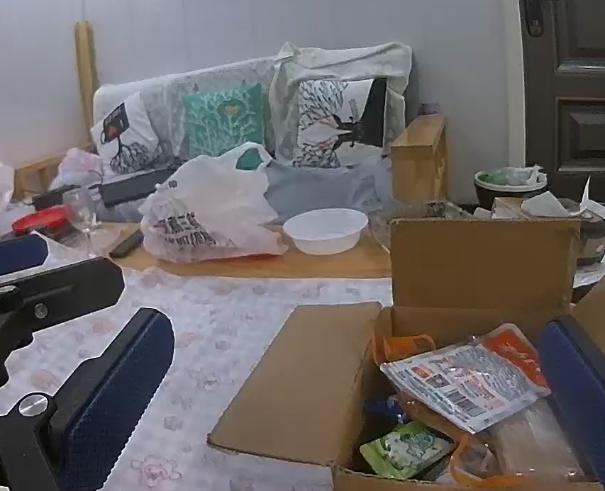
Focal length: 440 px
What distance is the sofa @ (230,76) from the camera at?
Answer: 1.89 metres
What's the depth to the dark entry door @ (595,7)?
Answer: 1.48 metres
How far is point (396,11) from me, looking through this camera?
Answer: 1.65 metres
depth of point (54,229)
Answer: 0.91 metres
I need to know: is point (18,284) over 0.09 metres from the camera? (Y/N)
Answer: Y
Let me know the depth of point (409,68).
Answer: 1.61 metres
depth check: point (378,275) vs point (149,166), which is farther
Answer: point (149,166)
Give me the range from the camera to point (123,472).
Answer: 0.32 metres
